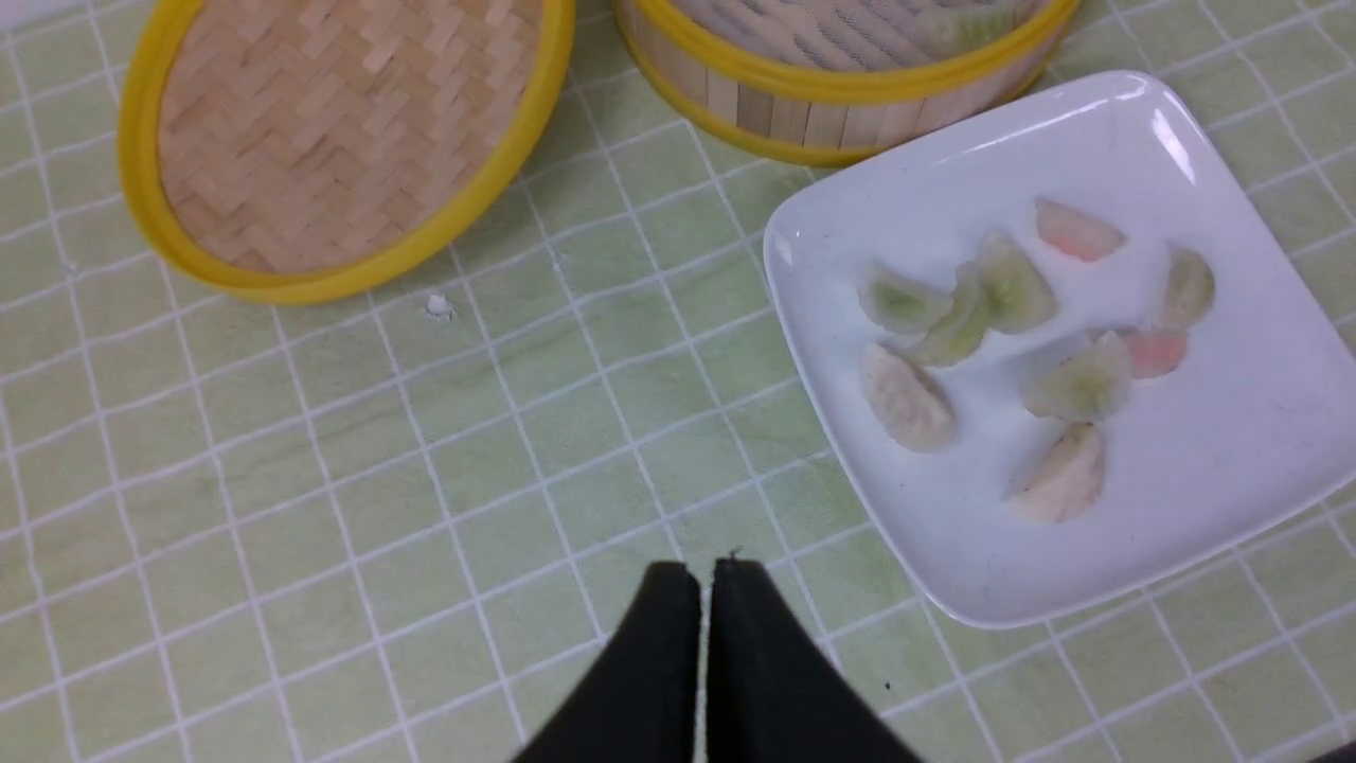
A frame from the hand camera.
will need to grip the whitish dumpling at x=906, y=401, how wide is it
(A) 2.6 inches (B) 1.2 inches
B
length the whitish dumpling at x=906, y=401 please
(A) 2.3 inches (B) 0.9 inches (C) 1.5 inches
A
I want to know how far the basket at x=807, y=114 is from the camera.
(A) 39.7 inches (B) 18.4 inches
B
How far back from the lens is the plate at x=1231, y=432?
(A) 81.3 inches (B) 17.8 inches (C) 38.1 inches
B
